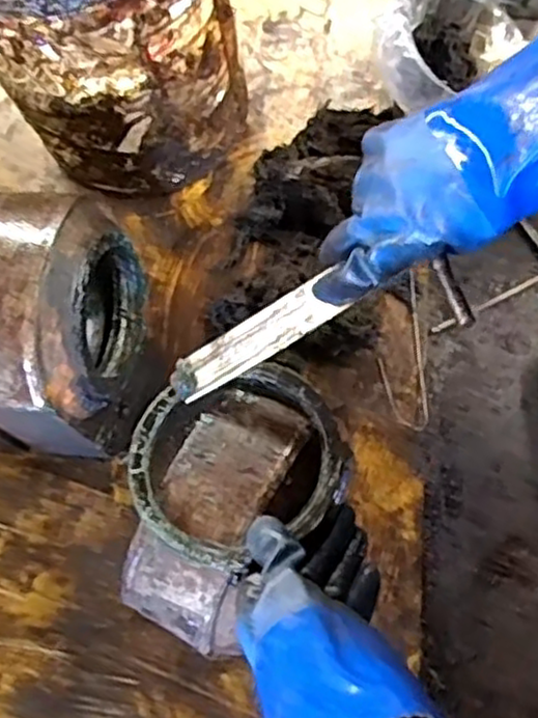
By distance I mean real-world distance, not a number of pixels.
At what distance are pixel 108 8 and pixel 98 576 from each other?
0.55m

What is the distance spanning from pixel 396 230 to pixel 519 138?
0.294 ft

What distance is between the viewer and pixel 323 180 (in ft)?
2.78

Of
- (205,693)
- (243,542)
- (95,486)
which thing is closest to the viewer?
(243,542)

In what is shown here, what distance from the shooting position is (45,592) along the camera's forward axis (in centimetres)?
78.8

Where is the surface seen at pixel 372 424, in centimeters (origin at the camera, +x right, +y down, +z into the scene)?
(11.4, 7.0, 79.5)

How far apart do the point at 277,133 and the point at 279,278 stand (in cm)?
24.6

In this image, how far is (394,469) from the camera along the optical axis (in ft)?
2.54

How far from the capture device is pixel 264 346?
0.55m

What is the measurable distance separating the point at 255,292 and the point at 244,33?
442 mm

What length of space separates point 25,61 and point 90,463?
1.374ft

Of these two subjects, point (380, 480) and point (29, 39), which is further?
point (380, 480)

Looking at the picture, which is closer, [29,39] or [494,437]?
[29,39]

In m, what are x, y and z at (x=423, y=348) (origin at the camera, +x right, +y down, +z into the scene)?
(0.177, -0.013, 0.825)

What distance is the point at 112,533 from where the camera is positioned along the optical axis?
2.616 feet

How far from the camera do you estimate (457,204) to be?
425 millimetres

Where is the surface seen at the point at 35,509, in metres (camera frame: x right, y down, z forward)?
(-0.246, 0.159, 0.818)

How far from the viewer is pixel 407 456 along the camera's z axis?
777mm

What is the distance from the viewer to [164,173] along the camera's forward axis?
35.48 inches

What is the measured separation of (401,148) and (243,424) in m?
0.25

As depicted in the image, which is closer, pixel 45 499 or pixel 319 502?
pixel 319 502

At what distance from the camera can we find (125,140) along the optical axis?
83.6cm

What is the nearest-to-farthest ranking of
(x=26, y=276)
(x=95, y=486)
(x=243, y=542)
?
(x=243, y=542)
(x=26, y=276)
(x=95, y=486)
